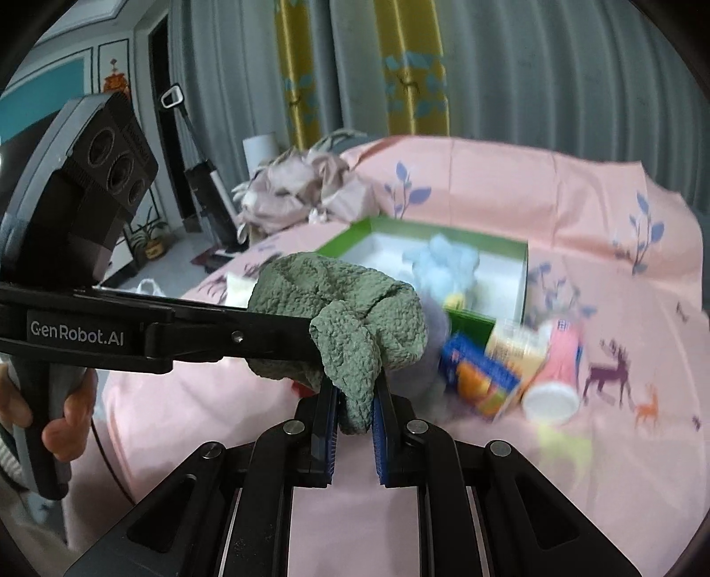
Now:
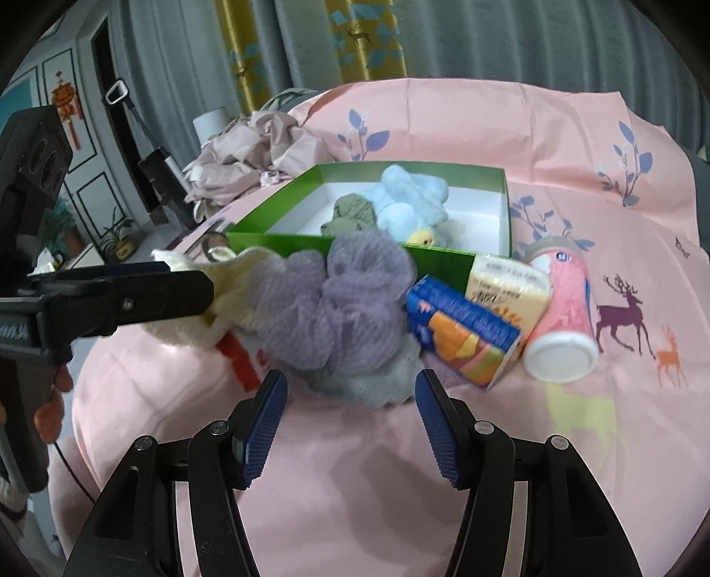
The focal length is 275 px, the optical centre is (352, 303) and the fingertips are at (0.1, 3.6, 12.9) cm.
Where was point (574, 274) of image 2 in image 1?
[570, 339]
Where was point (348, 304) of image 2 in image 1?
[396, 349]
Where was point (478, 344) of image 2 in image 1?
[489, 388]
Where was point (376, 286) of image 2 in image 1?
[420, 337]
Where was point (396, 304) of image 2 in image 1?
[434, 353]
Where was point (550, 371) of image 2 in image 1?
[541, 413]
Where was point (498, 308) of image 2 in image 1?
[507, 362]
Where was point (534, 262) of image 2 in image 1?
[539, 327]
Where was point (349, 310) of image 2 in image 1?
[396, 353]
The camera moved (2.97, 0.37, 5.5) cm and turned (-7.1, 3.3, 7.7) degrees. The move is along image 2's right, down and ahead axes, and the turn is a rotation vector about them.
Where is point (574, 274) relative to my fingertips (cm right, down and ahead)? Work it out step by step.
In image 1: (570, 339)
Lens distortion: too large to triangulate
Estimated depth: about 14.8 cm
Right of the camera: about 16.0 cm
Down from the camera: about -2.1 cm
Offset = (right, down, depth) - fingertips = (16.0, -2.1, 14.8) - (0.1, 3.6, 12.9) = (15.9, -5.7, 1.9) cm
Between the fingers? no
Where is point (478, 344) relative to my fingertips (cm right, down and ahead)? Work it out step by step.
In image 1: (489, 388)
Lens distortion: too large to triangulate
Estimated depth: about 13.5 cm
Right of the camera: about 6.8 cm
Down from the camera: about 2.2 cm
Offset = (right, down, depth) - fingertips = (6.8, 2.2, 13.5) - (0.1, 3.6, 12.9) = (6.7, -1.4, 0.6) cm
Between the fingers? no
